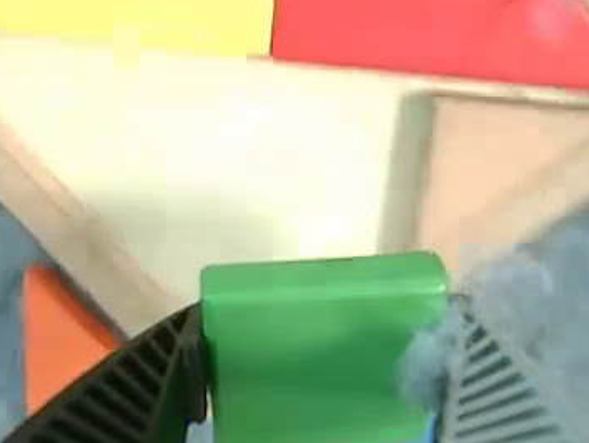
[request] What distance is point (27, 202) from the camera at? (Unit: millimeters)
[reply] Roughly 153 millimeters.
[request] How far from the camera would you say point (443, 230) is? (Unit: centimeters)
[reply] 15.3 centimeters or so.
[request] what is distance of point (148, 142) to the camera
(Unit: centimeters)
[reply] Around 15.4 centimeters.
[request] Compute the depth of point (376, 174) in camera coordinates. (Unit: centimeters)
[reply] Estimated at 15.5 centimeters.
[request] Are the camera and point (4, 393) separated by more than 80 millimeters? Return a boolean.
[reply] True
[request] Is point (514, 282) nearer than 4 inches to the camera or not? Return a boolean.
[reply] False
